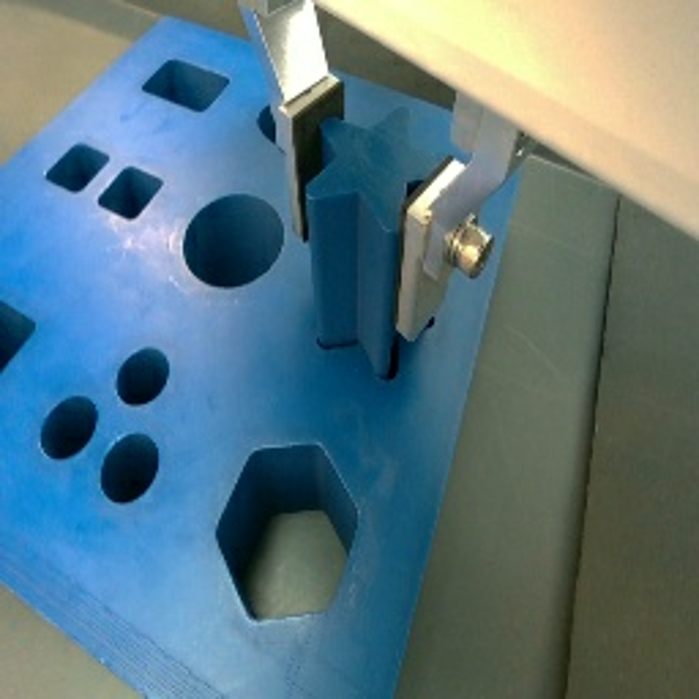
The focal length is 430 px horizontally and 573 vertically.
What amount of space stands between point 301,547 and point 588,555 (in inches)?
4.41

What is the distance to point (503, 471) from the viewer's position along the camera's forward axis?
19.0cm

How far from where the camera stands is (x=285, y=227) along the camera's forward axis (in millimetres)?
183

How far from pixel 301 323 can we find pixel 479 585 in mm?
105

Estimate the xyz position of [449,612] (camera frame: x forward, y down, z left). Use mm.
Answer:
(164, 77, -42)

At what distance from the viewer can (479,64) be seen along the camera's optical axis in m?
0.075

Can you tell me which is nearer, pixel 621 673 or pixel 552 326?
pixel 621 673

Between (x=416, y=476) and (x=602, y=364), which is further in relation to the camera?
(x=602, y=364)

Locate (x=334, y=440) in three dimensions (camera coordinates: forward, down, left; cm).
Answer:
(13.9, 2.2, 0.2)

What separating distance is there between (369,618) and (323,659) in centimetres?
1.5

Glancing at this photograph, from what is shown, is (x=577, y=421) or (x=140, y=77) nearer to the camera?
(x=577, y=421)

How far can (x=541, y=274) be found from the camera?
0.794 feet

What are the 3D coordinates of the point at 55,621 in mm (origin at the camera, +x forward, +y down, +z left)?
(116, 56, 79)

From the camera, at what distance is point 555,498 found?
18.5cm

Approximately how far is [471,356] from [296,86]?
9.0 centimetres

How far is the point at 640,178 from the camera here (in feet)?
0.216

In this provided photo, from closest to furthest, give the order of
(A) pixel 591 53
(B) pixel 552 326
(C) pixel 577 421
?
1. (A) pixel 591 53
2. (C) pixel 577 421
3. (B) pixel 552 326

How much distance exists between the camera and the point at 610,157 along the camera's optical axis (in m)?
0.067

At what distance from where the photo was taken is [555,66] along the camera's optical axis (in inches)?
2.71

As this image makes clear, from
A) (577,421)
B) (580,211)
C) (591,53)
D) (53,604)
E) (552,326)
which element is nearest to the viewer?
(591,53)

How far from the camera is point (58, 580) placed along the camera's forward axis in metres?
0.120

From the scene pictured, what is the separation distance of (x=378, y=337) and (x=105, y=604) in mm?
97

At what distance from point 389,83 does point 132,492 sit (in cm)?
25.9
